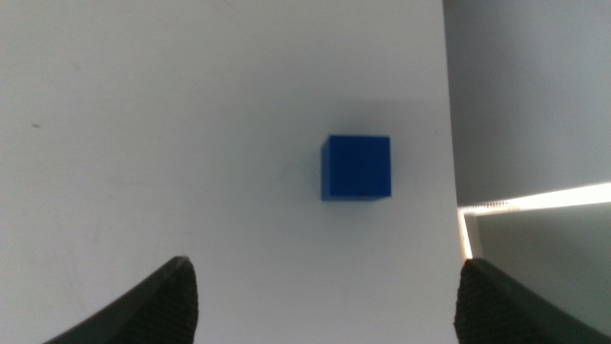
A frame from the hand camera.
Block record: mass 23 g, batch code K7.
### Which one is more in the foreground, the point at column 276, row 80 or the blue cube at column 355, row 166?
It's the blue cube at column 355, row 166.

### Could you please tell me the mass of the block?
The block has a mass of 23 g.

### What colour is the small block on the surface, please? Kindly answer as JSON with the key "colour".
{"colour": "blue"}

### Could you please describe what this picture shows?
A blue cube rests on a pale surface, with two dark gripper fingers at the bottom of the view and a grey area with a bright edge on the right.

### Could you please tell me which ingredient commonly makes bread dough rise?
Yeast.

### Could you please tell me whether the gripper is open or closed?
It is open.

